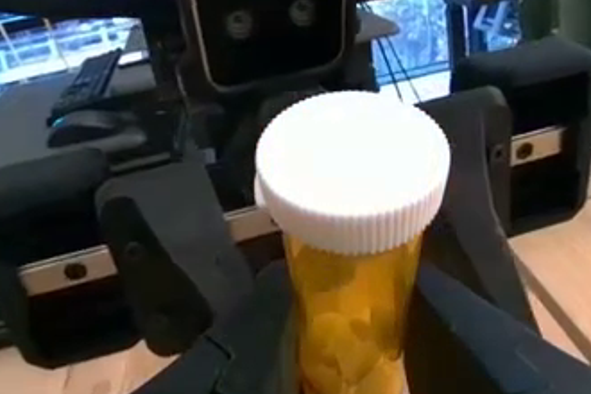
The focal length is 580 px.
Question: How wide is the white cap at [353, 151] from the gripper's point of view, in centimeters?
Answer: Probably around 2.5 centimeters.

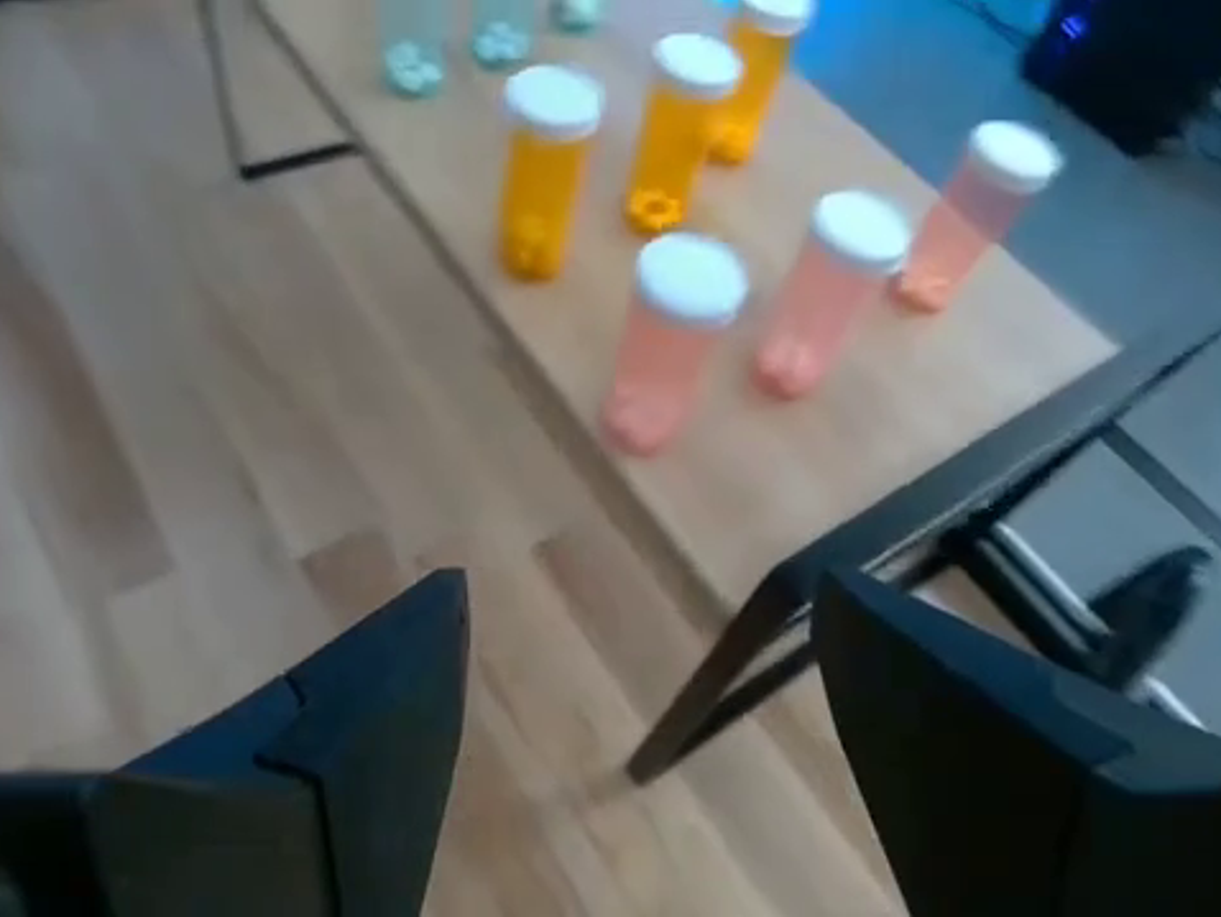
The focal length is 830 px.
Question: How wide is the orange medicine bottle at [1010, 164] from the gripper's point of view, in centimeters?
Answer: Probably around 2.4 centimeters.

